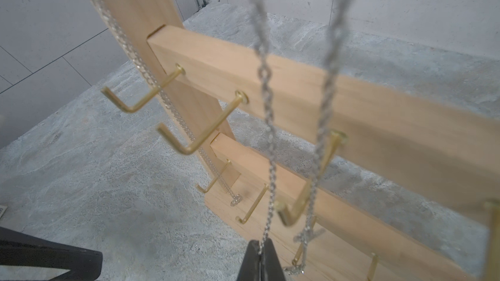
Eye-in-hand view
Operator: Need to align with the jewelry display stand at (x=383, y=123): what's my horizontal and vertical correction in cm? Positive means right and down.
Robot: [+3.4, -6.6]
Operator: How far away from the viewer does the jewelry display stand at (x=383, y=123) sit in cm?
Robot: 5.4
